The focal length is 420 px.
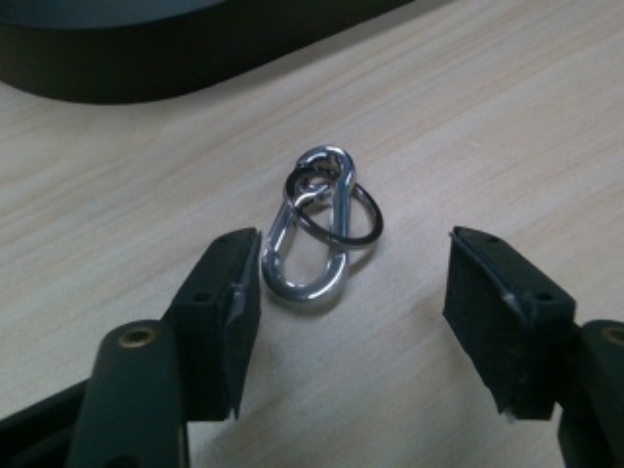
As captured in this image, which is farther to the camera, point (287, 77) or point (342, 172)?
point (287, 77)

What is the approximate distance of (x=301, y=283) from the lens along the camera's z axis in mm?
118

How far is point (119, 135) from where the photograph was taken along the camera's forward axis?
13.6 cm

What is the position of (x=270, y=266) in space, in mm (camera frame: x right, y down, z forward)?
(-11, 9, 116)

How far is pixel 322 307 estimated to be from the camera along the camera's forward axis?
4.56 inches

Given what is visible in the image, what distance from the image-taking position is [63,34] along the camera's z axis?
0.114 metres

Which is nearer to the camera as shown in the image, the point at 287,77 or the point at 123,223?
the point at 123,223

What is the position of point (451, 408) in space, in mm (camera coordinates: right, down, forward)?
(35, 44, 106)

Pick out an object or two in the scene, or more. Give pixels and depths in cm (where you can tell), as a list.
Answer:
- thin dark metal key ring [361, 240]
- carabiner [309, 234]: 12.4 cm

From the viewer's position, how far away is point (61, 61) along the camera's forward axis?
4.86 inches

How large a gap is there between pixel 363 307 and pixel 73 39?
0.108 m

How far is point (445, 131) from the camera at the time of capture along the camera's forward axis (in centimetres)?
14.1

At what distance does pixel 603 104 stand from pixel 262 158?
4.77 inches

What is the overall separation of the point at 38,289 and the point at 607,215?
16.8 centimetres

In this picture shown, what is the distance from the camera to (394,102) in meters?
0.145

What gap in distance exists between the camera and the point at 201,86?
144mm

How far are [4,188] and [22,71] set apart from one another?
0.037m
